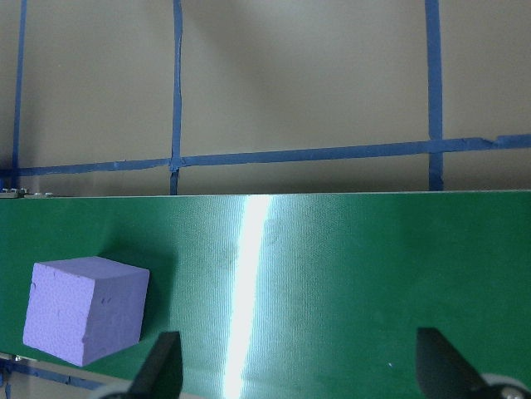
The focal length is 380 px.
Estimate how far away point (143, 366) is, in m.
0.120
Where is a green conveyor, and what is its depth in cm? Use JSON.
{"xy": [295, 295], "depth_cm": 26.5}
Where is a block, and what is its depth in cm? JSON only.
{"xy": [85, 307], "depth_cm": 26.9}
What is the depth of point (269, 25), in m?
0.360
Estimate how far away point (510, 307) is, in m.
0.217
